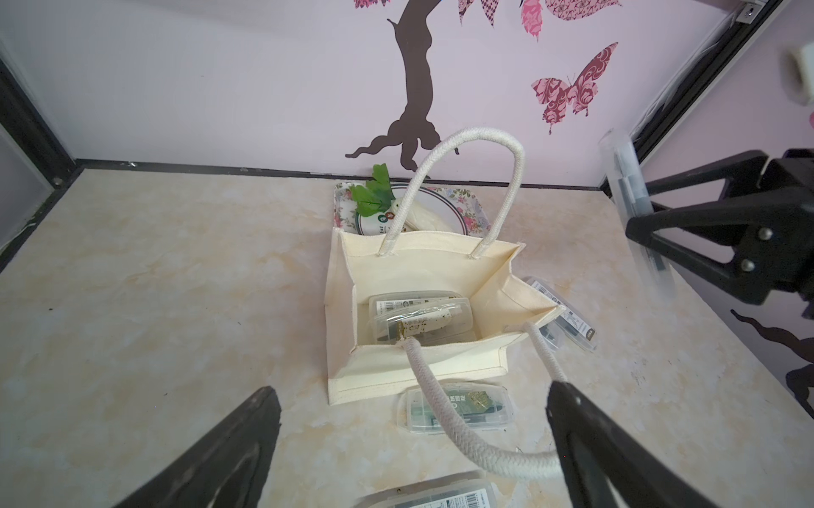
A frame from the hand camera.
How far is the canvas bag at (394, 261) displaced sideways from the gripper fingers? Tell me briefly. Answer: About 0.019 m left.
What side-to-side motion aligns the claw with the white plate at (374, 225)? Tell me briefly. Answer: 0.061 m left, roughly.
Along the approach axis only, how far from the fingertips to the canvas bag? Tell me briefly. Answer: About 0.236 m.
how far forward must the claw go to be level with the white plate
Tell me briefly. Answer: 0.392 m ahead.
